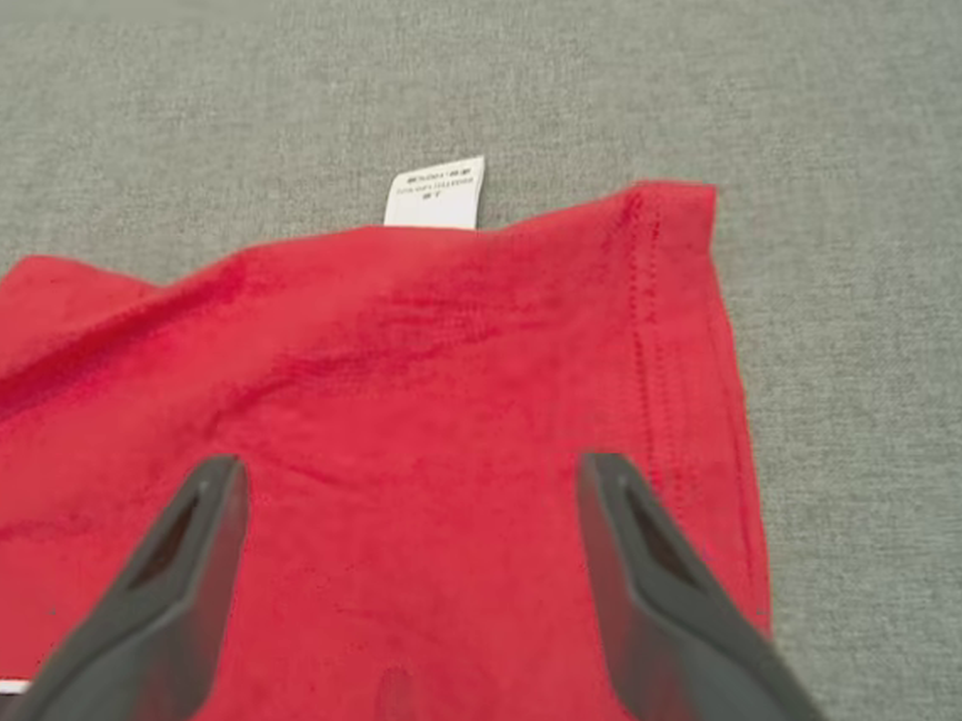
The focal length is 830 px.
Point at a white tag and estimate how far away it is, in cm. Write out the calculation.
Position in the image: (435, 191)
Opposite edges: (389, 188), (478, 192)
Size in the image = sqrt((478 - 389)^2 + (192 - 188)^2) = 89 px
Actual size ≈ 2.6 cm
Depth = focal length * actual size / size in the image = 830 * 2.6 / 89 = 24.2 cm
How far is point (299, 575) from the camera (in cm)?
18.8
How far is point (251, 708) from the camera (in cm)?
17.9
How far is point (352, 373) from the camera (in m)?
0.198
